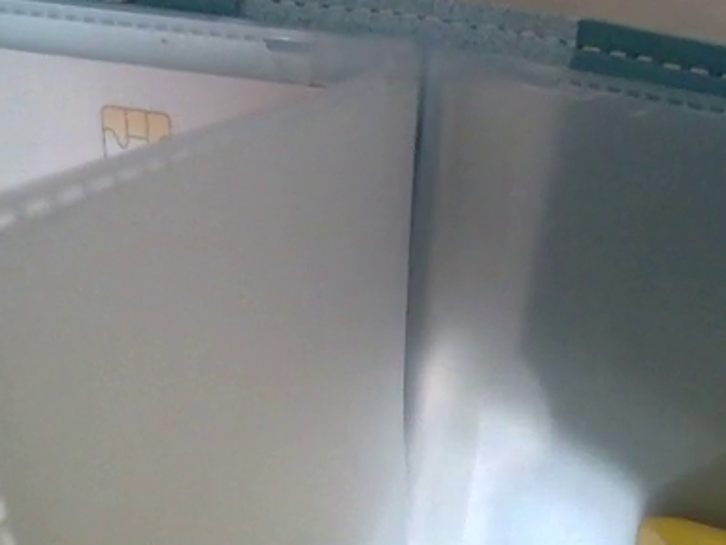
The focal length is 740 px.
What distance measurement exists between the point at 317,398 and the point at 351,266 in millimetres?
14

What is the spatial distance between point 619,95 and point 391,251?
0.103 feet

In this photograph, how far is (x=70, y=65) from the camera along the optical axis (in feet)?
0.317

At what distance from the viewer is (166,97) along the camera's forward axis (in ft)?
0.310

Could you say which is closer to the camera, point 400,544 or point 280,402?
point 280,402

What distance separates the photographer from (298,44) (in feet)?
0.295

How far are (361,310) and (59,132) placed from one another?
0.156 ft

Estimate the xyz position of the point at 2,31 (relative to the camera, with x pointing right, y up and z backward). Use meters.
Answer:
(-0.045, 0.030, -0.098)

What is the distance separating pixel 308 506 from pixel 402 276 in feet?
0.096

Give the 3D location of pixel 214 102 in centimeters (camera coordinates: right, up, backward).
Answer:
(-1.8, 2.1, -9.3)

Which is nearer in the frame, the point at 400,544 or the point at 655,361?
the point at 655,361

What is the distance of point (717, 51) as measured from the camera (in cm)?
8.0

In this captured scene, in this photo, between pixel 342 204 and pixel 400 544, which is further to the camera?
pixel 400 544

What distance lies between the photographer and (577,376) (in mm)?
90

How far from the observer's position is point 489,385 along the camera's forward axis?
0.096 meters

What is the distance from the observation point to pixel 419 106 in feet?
0.285

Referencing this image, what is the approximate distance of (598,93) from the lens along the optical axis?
0.081m
